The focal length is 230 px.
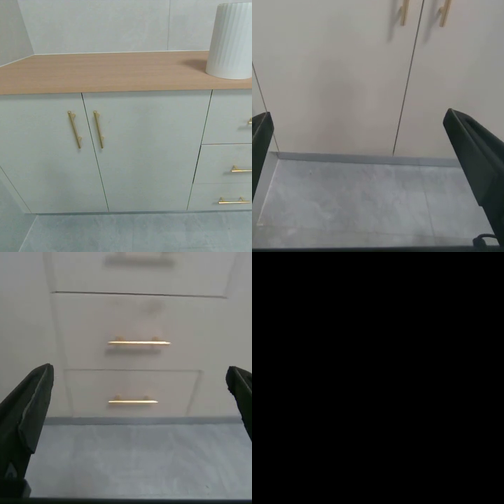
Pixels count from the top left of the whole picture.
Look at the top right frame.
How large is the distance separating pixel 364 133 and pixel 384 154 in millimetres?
123

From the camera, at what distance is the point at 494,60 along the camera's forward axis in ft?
1.965

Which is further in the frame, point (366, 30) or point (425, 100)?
point (425, 100)

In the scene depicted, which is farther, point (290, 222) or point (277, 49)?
point (290, 222)

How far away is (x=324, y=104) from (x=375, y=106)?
0.472ft

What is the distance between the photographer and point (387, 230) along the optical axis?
28.75 inches

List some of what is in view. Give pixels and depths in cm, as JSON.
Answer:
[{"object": "double cabinet doors", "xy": [328, 76], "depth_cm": 59.3}, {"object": "gold door handles", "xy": [404, 11], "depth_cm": 48.3}]

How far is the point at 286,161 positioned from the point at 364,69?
519mm

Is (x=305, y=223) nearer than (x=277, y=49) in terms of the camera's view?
No

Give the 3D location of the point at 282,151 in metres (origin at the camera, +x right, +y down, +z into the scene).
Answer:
(-0.334, 0.091, 0.768)

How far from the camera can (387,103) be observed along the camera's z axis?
664 mm

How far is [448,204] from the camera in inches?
32.51

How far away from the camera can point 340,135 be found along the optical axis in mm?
733

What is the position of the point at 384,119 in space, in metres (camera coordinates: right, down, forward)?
(0.016, -0.017, 0.704)

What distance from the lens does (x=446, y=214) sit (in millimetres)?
800

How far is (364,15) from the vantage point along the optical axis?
50.2cm

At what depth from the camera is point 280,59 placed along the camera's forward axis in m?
0.550

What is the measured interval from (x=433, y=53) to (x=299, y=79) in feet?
1.113
